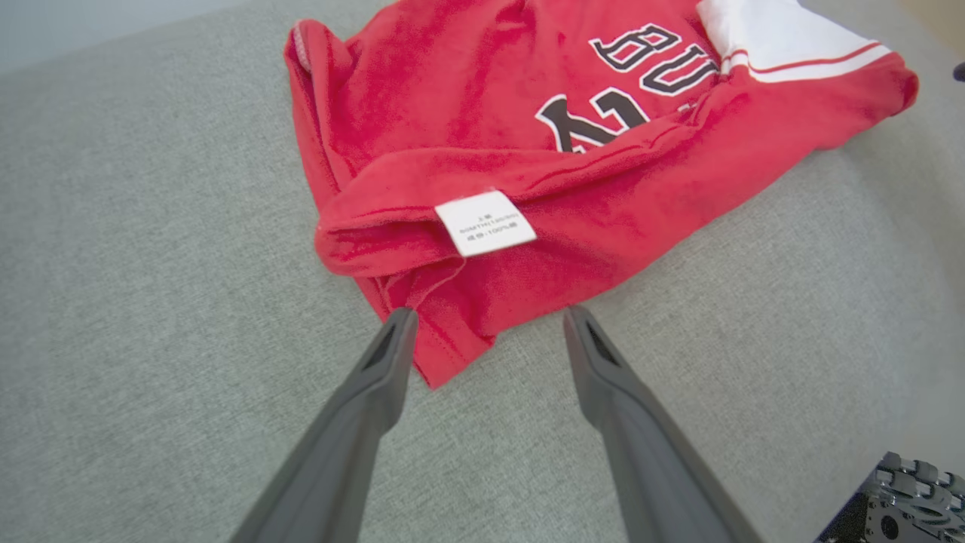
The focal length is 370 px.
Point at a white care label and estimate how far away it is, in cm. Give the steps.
Position in the image: (487, 225)
Endpoints: (449, 232), (521, 213)
Size in pixels = sqrt((521 - 449)^2 + (232 - 213)^2) = 74 px
Actual size ≈ 2.7 cm
Depth = focal length * actual size / size in pixels = 370 * 2.7 / 74 = 13.5 cm
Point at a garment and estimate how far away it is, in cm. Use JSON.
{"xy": [624, 110], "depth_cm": 21.6}
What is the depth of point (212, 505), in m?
0.13
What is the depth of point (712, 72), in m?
0.23
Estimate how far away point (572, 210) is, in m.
0.17
